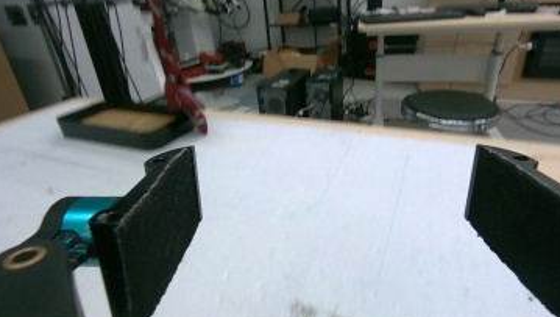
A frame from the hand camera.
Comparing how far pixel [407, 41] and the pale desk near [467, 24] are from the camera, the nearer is the pale desk near [467, 24].
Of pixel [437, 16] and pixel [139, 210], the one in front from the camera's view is pixel [139, 210].
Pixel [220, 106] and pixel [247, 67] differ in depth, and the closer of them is pixel [220, 106].
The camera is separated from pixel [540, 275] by 7 cm.
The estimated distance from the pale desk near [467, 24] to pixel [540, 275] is 147 cm.
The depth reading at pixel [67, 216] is 7 cm.
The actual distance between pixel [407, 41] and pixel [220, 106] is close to 147 cm.
